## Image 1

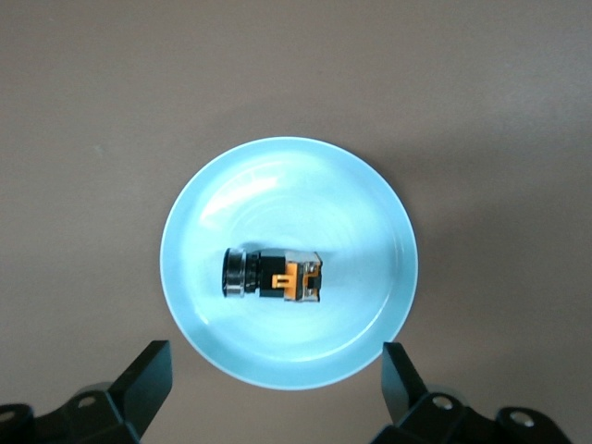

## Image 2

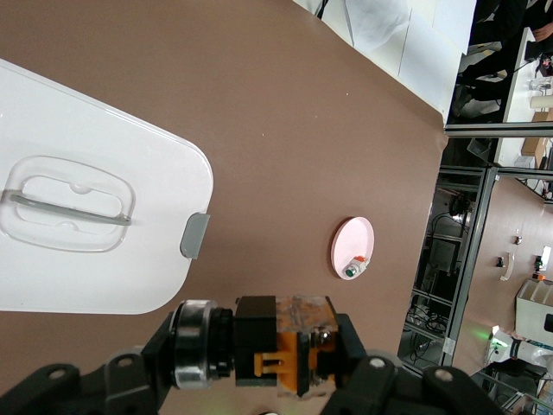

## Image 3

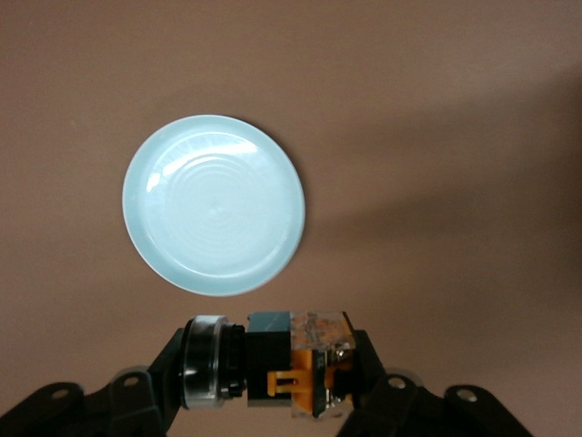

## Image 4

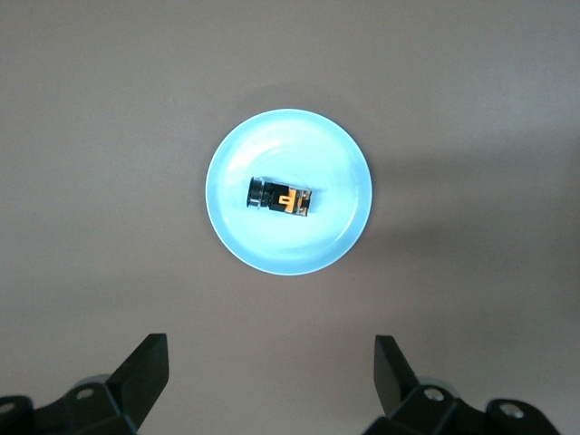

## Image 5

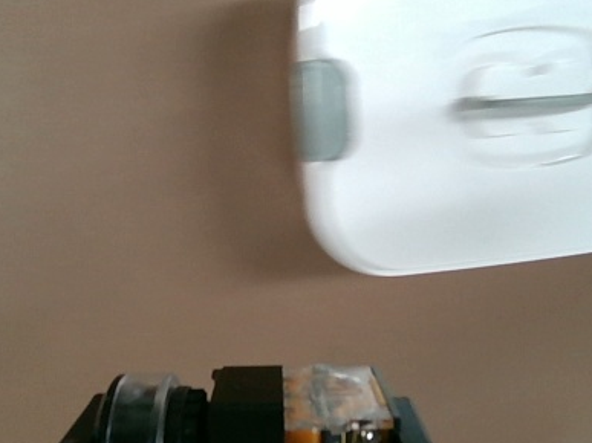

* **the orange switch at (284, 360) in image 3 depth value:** 0.126 m
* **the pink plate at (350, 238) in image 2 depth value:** 0.933 m
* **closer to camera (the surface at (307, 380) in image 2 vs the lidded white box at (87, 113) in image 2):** the surface at (307, 380) in image 2
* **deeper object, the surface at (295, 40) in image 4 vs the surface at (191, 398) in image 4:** the surface at (191, 398) in image 4
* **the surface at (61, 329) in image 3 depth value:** 0.418 m
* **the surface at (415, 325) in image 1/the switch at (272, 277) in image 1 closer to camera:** the switch at (272, 277) in image 1
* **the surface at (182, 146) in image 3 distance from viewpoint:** 0.355 m
